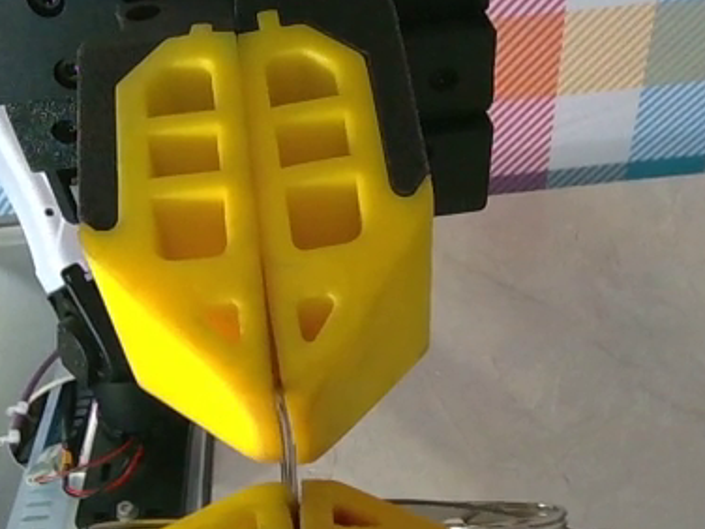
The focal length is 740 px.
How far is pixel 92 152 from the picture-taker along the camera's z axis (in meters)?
0.105

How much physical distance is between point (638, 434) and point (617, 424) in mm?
14

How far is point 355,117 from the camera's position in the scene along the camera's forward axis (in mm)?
107

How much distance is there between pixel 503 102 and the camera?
2.517ft

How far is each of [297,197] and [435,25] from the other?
66 millimetres

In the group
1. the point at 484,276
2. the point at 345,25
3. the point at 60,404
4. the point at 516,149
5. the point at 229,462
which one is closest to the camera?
the point at 345,25

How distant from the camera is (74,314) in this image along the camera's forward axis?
1.430ft

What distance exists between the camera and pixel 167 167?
0.107 m

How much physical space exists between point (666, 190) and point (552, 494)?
395 mm

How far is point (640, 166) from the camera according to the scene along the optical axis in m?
0.833

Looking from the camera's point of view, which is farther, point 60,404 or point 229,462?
point 60,404

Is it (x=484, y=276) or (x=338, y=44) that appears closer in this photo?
(x=338, y=44)

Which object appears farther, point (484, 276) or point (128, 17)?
point (484, 276)

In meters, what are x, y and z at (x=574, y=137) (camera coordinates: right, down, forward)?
(0.234, -0.135, 0.801)

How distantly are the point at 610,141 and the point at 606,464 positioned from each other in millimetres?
423

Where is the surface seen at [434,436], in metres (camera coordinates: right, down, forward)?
(0.055, 0.118, 0.519)

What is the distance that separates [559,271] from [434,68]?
0.533 m

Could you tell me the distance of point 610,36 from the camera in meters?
0.737

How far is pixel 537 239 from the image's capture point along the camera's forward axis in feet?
2.294

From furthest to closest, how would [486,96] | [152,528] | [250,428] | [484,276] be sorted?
[484,276] > [152,528] > [486,96] > [250,428]

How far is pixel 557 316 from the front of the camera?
61.2cm

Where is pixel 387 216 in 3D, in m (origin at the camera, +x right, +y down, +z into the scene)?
(0.005, -0.006, 0.100)

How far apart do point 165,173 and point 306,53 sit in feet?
0.093
